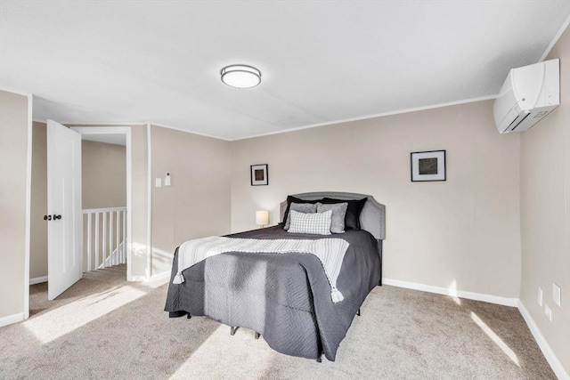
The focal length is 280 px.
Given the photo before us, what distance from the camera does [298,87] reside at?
2693 mm

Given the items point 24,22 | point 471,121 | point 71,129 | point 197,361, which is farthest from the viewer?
point 71,129

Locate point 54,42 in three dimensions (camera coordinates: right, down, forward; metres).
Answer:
(-1.51, -0.97, 1.83)

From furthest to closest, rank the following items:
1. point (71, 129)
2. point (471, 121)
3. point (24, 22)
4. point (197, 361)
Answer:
point (71, 129)
point (471, 121)
point (197, 361)
point (24, 22)

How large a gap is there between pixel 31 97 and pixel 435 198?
4.42 metres

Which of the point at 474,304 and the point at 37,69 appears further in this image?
the point at 474,304

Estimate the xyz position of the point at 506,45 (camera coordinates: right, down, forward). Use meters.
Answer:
(1.55, -1.01, 1.95)

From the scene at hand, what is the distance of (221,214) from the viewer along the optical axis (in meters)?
4.95

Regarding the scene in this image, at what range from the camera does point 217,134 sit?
476cm

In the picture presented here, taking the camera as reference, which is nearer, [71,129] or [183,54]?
[183,54]

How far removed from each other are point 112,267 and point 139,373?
3419 mm

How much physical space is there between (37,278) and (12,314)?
1.52m

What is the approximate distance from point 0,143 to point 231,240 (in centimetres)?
230

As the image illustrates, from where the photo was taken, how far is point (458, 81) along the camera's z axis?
259cm

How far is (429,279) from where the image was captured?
3.33 metres

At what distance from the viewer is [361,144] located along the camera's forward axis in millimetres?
3814

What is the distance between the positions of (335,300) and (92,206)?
483 cm

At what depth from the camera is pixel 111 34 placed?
5.68ft

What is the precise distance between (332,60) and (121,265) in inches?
187

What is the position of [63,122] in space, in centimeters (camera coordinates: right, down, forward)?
(-300, -92, 378)

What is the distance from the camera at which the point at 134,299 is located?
10.4 ft

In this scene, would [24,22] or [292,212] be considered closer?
[24,22]

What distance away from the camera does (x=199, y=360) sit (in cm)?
200
